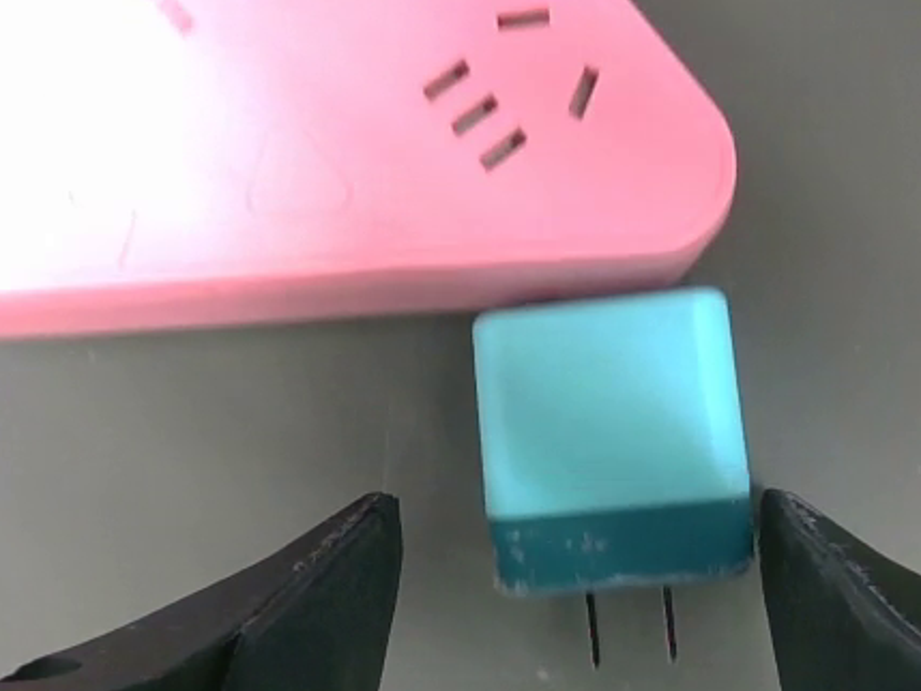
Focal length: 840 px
Which vertical edge of the frame is the closest one to the pink triangular power strip, left or right? -> left
If you push the pink triangular power strip sideways from its left side, as seen from the camera, does it move toward the gripper or away from the gripper? -> toward the gripper
Which way should the cube located at (x=610, y=404) slide to reach the farther side edge of the photo, left or right? -> left
If you crop this photo a little at a time from the top edge, which of the pink triangular power strip or the cube located at (x=610, y=404) gets cut off first? -> the pink triangular power strip
Rotate the picture 90 degrees anticlockwise: which edge, bottom or top, is the cube located at (x=610, y=404) now closer to? -> top
